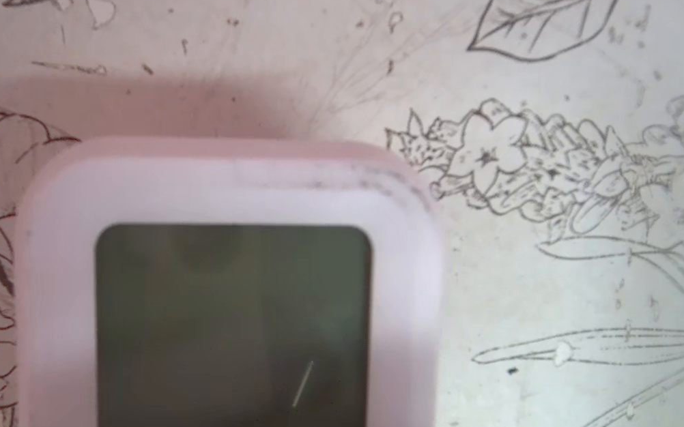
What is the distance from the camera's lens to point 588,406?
14.1 cm

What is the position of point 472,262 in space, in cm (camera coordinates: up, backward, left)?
(-1.3, -13.4, -3.3)

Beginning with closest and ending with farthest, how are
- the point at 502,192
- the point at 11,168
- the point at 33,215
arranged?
the point at 33,215
the point at 11,168
the point at 502,192

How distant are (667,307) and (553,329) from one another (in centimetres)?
3.1

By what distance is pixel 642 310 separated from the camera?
0.14 meters

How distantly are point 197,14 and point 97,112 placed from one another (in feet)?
0.11

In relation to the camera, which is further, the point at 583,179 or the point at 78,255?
the point at 583,179

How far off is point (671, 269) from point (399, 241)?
10.3 centimetres

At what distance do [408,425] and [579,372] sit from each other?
81 mm

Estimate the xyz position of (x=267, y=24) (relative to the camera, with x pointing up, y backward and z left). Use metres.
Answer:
(0.044, -0.123, 0.021)

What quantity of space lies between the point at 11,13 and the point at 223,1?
0.05m

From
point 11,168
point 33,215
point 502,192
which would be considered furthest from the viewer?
point 502,192

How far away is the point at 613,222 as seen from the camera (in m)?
0.14

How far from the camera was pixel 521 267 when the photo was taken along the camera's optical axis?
137mm

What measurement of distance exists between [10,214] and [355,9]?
10.2cm

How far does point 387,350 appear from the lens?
79 mm

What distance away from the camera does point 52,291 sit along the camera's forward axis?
0.06 meters

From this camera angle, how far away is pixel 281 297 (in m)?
0.07

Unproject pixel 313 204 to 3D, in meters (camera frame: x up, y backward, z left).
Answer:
(0.001, -0.076, 0.005)

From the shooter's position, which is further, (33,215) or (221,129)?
(221,129)

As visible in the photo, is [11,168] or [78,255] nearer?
[78,255]

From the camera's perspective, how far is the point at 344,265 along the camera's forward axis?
7.7 centimetres

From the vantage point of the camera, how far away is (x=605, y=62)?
145 mm
